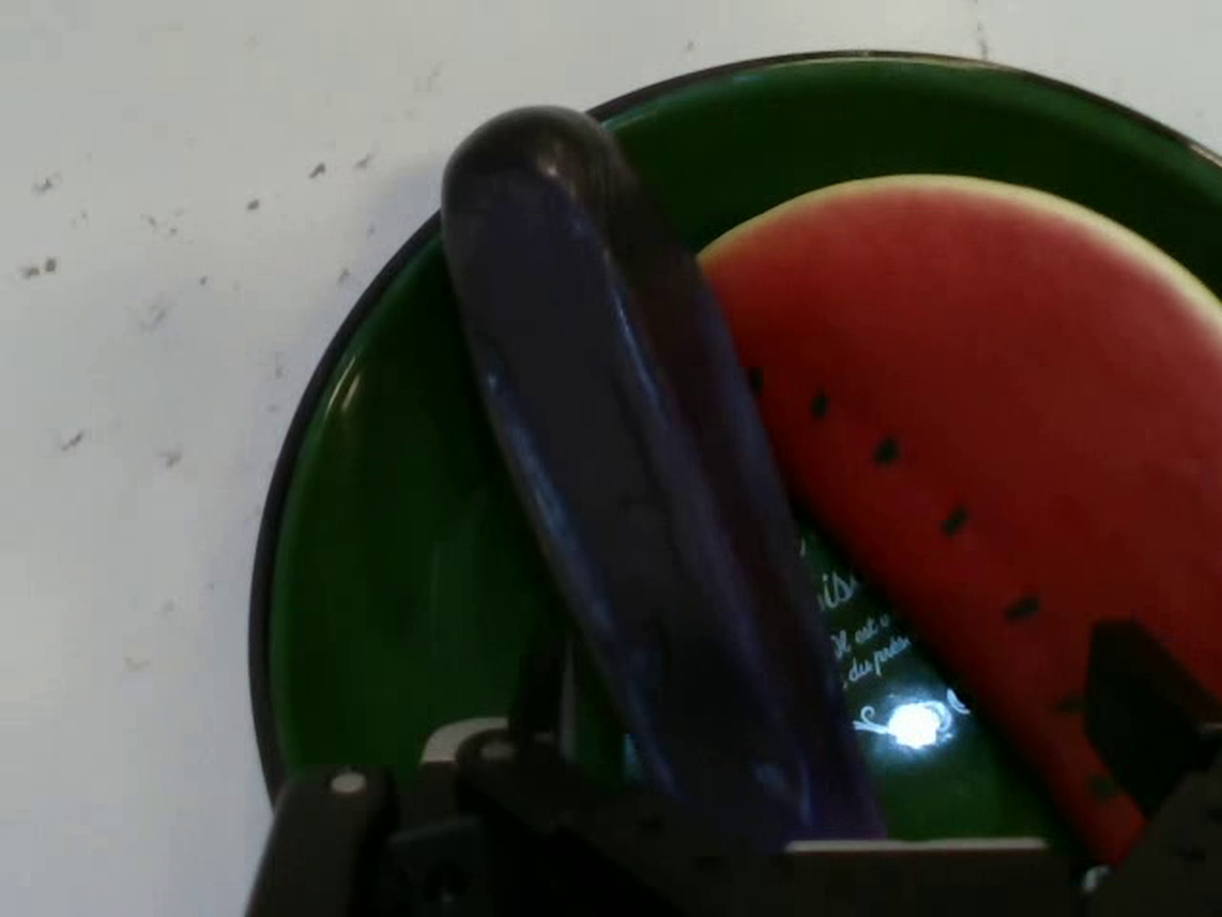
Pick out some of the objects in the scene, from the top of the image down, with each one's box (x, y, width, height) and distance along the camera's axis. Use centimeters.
green plate: [250, 53, 972, 786], 23.7 cm
purple eggplant: [443, 109, 439, 741], 20.0 cm
red watermelon slice: [703, 176, 519, 684], 20.8 cm

